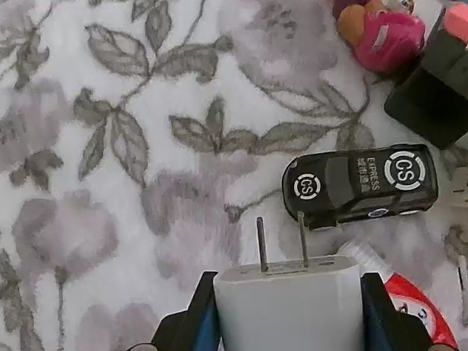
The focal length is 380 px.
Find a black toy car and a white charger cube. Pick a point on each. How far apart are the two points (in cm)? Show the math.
Black toy car: at (393, 181), depth ≈ 16.1 cm
White charger cube: at (290, 317), depth ≈ 10.2 cm
Difference in the image plane ≈ 6.0 cm
Depth difference = 16.1 − 10.2 = 5.9 cm
Distance = √(difference in the image plane² + depth difference²) = √(6.0² + 5.9²) = 8.4 cm
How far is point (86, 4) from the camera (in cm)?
20.5
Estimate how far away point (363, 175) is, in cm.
16.1
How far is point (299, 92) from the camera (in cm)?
19.7
